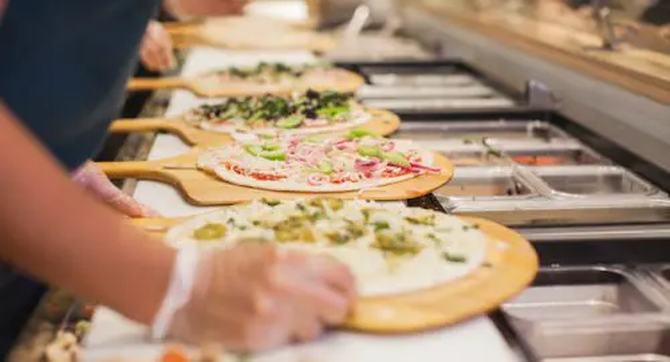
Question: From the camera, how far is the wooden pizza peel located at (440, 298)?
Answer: about 1.23m

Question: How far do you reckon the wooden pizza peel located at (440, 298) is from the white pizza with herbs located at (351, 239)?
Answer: about 0.14m

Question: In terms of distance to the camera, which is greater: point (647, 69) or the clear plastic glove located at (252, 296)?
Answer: point (647, 69)

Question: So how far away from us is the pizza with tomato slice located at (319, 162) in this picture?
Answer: about 1.66m

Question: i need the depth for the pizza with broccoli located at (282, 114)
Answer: about 1.98m

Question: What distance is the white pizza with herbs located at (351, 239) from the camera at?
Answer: about 1.34m

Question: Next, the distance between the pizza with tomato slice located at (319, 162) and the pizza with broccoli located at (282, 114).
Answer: about 0.34m

